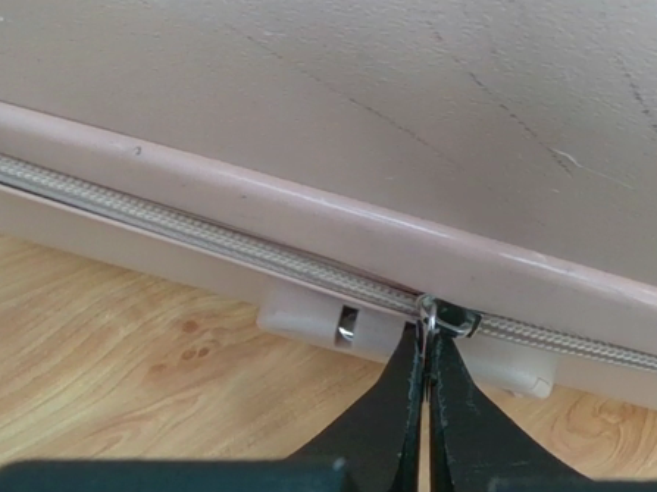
Query: Say whether the spot at pixel (19, 363) is located less than 47 centimetres from the camera that shot this.
Result: yes
Query: Determine the distance from the spot at pixel (33, 295) to the spot at pixel (469, 447). Reply in plain English.
Result: Straight-line distance, the spot at pixel (33, 295) to the spot at pixel (469, 447): 21.6 centimetres.
Query: Please determine how far apart the spot at pixel (343, 363) and the spot at pixel (40, 307) are. Answer in a sentence.
Result: The vector from the spot at pixel (343, 363) to the spot at pixel (40, 307) has a length of 11.4 centimetres.
